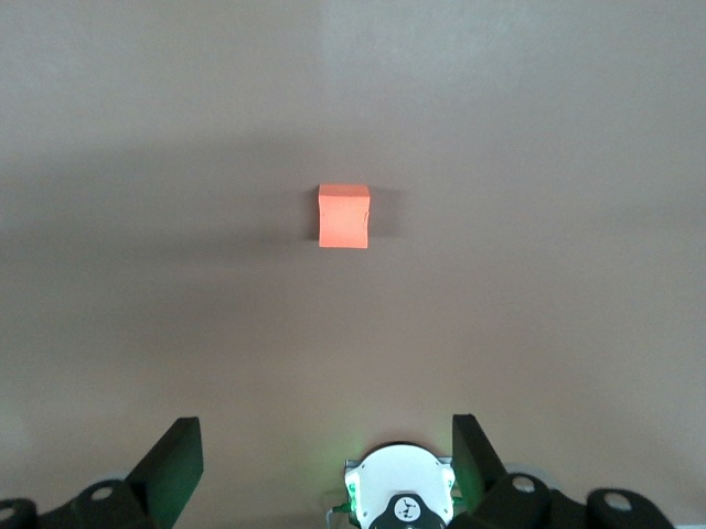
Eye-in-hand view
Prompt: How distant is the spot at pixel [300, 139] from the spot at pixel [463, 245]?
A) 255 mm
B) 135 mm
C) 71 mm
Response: A

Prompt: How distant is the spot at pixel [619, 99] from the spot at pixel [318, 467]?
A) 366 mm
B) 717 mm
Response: B

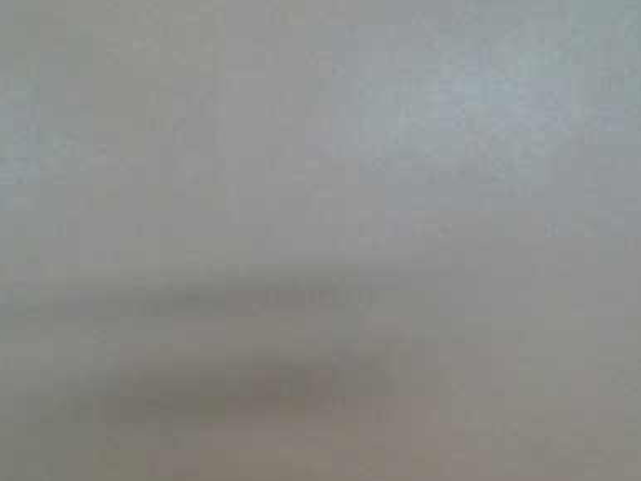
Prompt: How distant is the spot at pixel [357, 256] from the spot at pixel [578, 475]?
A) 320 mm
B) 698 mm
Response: A

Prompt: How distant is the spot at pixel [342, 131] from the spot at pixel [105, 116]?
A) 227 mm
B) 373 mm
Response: A

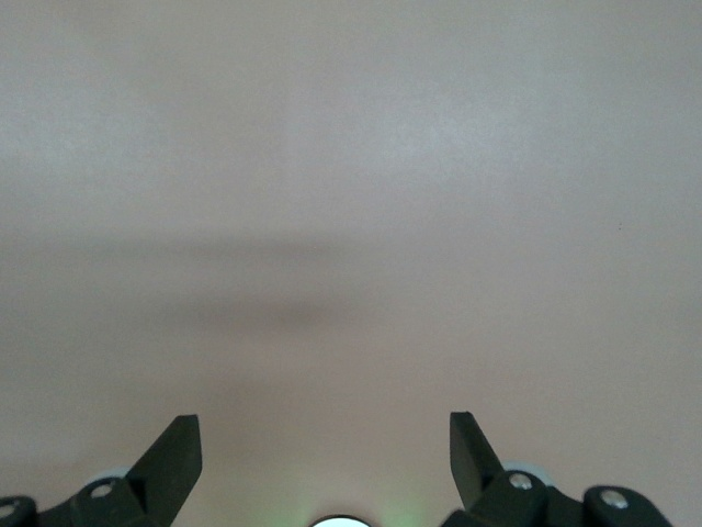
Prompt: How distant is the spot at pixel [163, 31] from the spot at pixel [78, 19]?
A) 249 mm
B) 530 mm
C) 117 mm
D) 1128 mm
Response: C

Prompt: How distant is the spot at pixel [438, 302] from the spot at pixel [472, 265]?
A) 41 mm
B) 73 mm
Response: B

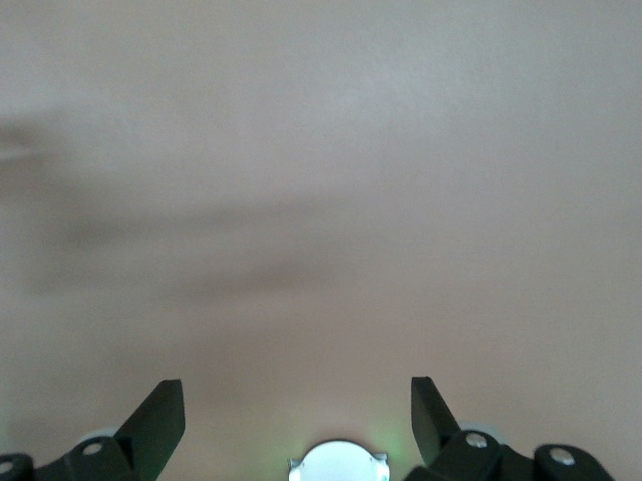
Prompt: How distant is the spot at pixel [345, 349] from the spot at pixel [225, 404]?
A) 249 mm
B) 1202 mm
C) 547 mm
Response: A

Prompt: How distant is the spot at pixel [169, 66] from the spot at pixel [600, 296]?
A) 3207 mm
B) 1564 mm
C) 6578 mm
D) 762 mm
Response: D

